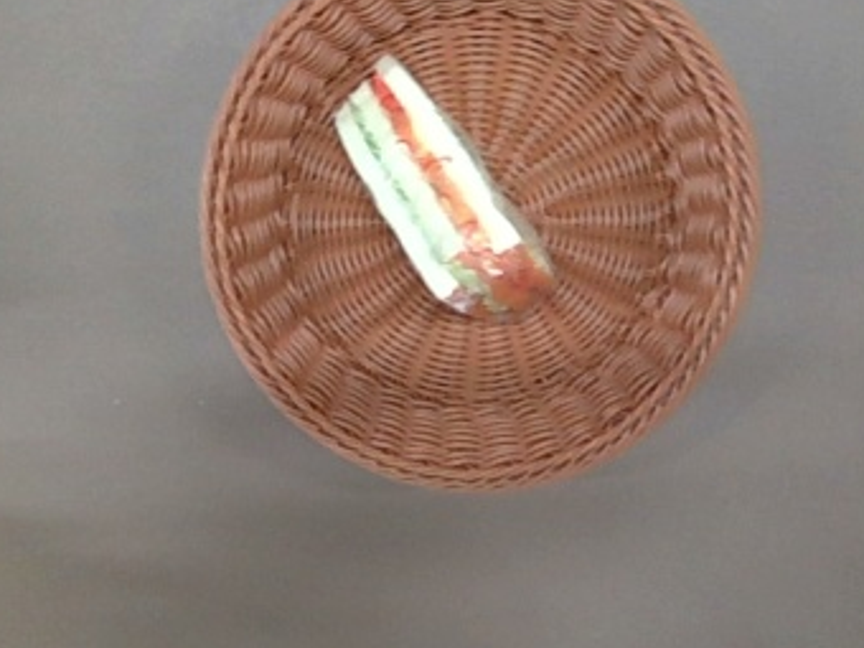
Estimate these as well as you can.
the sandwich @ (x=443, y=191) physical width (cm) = 5
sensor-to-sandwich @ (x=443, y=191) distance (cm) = 47
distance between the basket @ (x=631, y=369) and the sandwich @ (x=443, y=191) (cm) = 17
